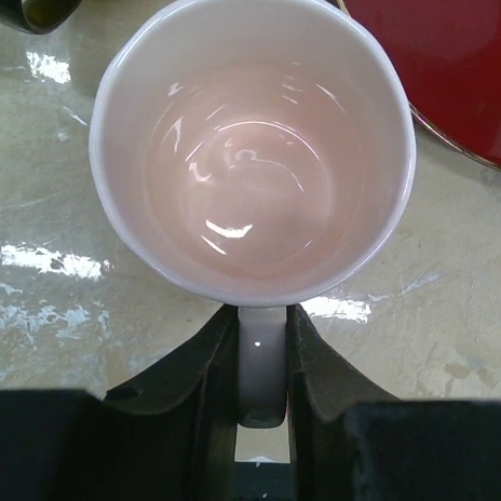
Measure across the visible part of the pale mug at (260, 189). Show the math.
Physical size ~ 8.2 cm
Edge pixels: (148, 263), (405, 96)
Apparent size = sqrt((405 - 148)**2 + (263 - 96)**2) = 306 px
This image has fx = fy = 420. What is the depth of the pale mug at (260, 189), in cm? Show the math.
Distance from the camera = focal length * physical size / apparent size = 420 * 8.2 / 306 = 11.3 cm
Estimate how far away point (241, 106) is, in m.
0.138
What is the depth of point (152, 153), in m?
0.126
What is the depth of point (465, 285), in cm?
25.0
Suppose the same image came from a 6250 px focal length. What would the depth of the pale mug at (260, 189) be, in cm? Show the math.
Distance from the camera = focal length * physical size / apparent size = 6250 * 8.2 / 306 = 167.5 cm
